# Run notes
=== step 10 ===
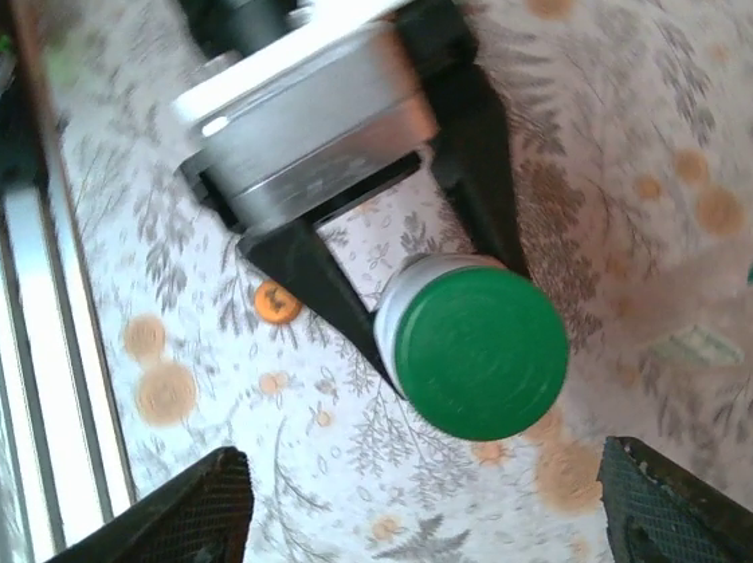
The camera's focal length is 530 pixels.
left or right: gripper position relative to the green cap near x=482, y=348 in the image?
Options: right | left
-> left
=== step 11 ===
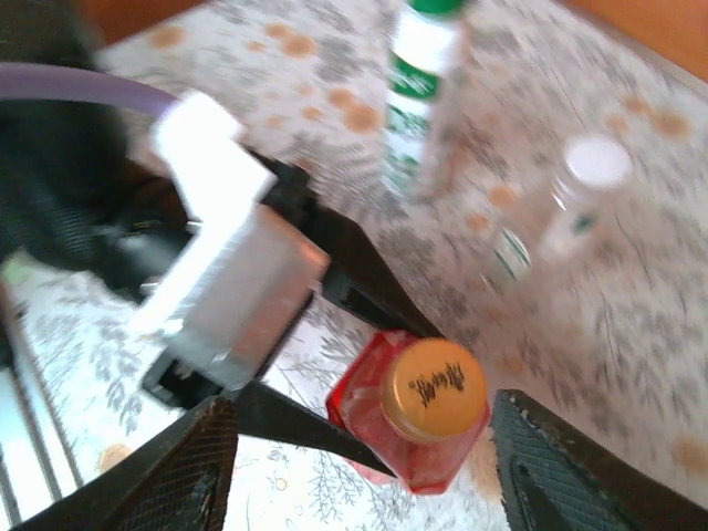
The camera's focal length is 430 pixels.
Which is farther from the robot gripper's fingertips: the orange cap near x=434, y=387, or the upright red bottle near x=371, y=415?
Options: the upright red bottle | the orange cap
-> the upright red bottle
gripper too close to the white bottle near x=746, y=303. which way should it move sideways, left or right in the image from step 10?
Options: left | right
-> left
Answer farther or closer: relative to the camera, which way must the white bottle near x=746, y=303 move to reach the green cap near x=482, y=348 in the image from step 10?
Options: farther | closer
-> closer
